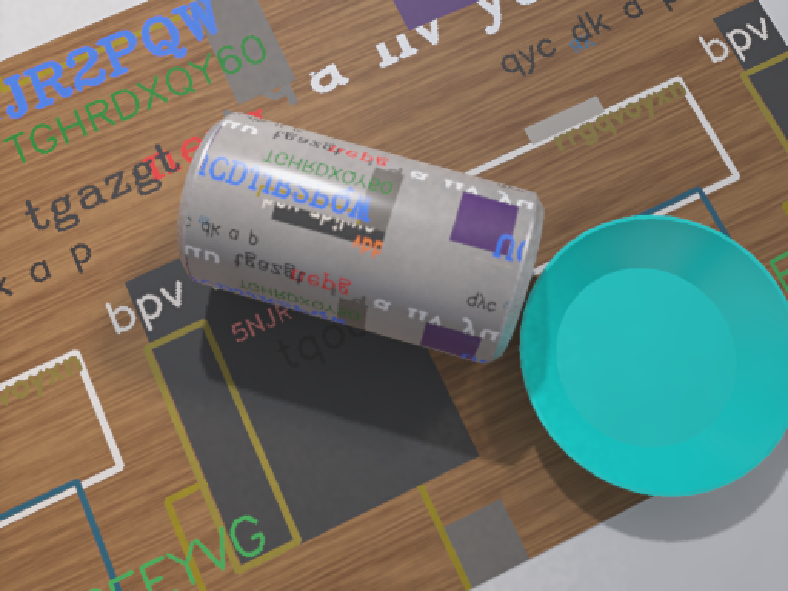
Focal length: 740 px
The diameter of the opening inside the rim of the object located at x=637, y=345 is 0.105 m.
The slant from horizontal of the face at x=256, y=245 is 36 degrees.
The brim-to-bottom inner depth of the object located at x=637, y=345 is 0.017 m.
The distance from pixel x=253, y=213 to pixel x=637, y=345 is 0.163 m.
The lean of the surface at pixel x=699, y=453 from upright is 45 degrees.
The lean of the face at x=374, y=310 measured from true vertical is 31 degrees.
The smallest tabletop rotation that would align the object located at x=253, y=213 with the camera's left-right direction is 16 degrees.
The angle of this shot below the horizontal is 78 degrees.
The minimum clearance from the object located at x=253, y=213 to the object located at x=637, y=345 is 0.006 m.
